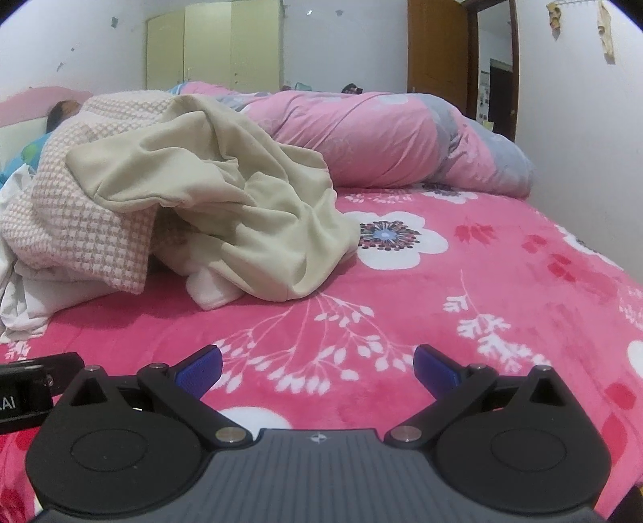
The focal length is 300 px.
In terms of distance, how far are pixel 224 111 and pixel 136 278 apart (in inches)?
11.45

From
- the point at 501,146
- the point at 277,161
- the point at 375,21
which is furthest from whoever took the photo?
the point at 375,21

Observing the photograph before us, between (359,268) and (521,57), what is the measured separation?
7.144ft

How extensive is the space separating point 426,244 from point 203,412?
19.44 inches

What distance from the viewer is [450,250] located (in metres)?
0.48

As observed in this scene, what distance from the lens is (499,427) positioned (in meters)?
0.06

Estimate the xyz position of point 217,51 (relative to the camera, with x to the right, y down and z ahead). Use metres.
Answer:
(-0.697, -1.513, 1.512)

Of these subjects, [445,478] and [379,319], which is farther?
[379,319]

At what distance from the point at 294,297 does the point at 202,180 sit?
167 millimetres

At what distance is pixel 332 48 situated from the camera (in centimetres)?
185.4

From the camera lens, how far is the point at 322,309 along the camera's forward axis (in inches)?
13.46

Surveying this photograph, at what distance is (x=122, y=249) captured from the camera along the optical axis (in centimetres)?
28.4

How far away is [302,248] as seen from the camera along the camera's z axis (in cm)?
37.8

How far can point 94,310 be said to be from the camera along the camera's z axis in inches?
12.67

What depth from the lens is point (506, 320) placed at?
0.32 meters

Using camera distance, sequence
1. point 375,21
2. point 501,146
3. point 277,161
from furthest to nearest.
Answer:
1. point 375,21
2. point 501,146
3. point 277,161

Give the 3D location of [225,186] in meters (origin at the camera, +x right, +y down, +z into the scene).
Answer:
(-0.109, -0.104, 0.321)

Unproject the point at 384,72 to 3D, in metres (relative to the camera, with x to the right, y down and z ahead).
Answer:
(0.499, -1.621, 1.954)

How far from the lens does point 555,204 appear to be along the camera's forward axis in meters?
1.33

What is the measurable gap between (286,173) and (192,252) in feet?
0.81

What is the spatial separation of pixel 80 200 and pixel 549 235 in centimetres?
89.6

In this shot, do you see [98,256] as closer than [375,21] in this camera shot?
Yes

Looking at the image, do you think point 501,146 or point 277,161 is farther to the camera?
point 501,146
